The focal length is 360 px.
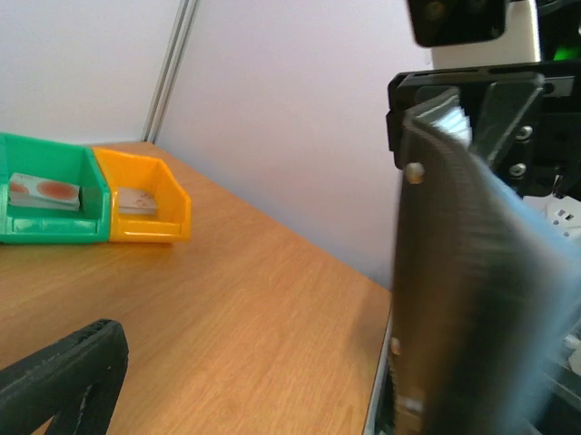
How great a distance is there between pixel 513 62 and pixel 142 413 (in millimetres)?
395

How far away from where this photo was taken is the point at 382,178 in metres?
0.748

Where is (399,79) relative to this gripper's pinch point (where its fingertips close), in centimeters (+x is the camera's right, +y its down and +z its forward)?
(6.7, -11.5, 11.7)

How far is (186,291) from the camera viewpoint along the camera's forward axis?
19.51 inches

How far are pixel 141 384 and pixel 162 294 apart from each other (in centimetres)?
13.6

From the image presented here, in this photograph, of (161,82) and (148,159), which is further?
(161,82)

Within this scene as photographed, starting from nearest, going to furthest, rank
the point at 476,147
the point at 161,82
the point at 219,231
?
the point at 476,147, the point at 219,231, the point at 161,82

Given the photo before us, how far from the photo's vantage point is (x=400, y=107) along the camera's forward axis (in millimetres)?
205

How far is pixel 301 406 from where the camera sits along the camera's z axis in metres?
0.412

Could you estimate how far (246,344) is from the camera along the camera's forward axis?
457 mm

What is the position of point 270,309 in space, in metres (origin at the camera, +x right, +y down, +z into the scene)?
(-0.025, 0.144, 0.540)

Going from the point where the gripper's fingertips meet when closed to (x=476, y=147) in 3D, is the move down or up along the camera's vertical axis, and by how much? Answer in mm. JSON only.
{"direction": "up", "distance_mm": 64}

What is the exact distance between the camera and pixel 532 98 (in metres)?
0.159

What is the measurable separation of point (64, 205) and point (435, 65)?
523 mm

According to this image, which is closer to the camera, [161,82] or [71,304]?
[71,304]

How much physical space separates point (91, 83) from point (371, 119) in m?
0.573

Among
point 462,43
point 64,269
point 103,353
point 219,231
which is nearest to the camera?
point 103,353

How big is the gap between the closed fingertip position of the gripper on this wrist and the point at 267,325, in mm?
428

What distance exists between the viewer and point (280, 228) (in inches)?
31.12

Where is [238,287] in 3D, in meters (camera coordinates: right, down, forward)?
(-0.077, 0.113, 0.552)

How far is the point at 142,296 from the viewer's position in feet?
1.487

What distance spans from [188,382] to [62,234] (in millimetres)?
245

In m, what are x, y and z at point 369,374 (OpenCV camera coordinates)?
(0.118, 0.230, 0.507)

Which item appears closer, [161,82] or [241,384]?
[241,384]

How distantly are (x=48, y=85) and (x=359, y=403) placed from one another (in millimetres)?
731

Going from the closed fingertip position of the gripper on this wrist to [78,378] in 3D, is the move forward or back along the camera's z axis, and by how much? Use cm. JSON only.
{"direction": "back", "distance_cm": 2.0}

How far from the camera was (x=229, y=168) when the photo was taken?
2.866 feet
